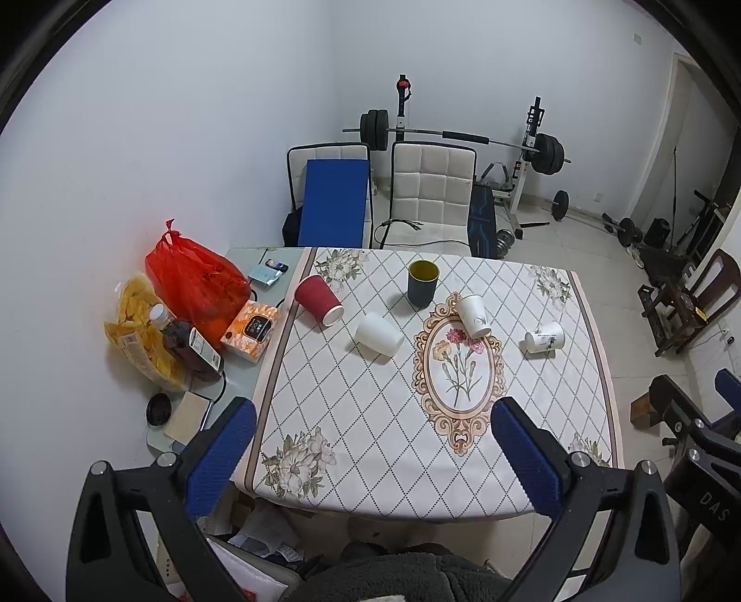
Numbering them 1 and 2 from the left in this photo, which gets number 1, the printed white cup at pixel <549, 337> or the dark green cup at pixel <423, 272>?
the dark green cup
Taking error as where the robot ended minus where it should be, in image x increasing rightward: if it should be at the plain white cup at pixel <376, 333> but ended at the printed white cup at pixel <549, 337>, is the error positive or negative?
positive
